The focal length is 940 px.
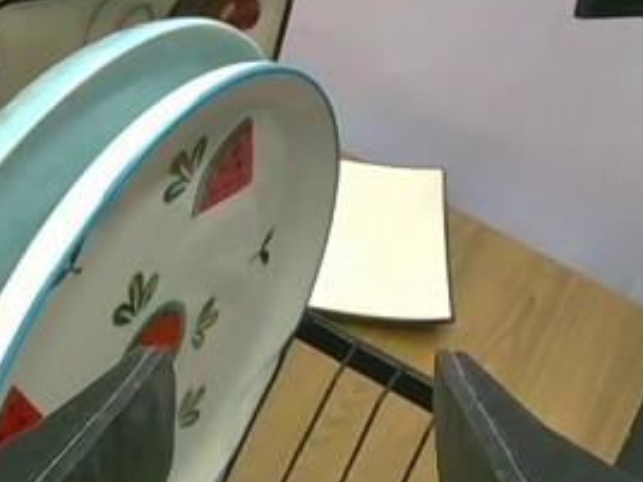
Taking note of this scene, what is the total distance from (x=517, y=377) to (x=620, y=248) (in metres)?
0.229

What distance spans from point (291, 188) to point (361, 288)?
43.2 centimetres

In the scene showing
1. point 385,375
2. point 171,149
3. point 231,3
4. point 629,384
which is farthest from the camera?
point 629,384

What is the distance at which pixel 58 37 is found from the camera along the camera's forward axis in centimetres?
27.0

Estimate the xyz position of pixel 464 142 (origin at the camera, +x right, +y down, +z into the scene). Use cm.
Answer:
(14.2, -9.7, 93.3)

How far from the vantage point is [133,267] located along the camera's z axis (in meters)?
0.272

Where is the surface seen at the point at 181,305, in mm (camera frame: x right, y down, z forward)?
(-47, 22, 314)

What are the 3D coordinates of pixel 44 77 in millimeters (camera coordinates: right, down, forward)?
(-68, -40, 234)

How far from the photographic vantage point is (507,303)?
81.6cm

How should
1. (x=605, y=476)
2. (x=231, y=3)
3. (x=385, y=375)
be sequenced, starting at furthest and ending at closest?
(x=385, y=375) → (x=231, y=3) → (x=605, y=476)

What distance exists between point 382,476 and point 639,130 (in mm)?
404

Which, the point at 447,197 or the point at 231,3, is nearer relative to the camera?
the point at 231,3

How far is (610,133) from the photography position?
33.60 inches

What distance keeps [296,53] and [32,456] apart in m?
0.905

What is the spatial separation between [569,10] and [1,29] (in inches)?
26.13

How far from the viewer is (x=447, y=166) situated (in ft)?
3.132

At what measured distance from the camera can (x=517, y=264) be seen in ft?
2.826

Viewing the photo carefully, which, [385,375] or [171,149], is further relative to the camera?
[385,375]

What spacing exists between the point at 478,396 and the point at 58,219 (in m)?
0.130

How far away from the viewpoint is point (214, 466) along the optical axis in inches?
14.99

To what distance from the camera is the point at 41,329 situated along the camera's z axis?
0.241 metres

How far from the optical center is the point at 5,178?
0.219 m
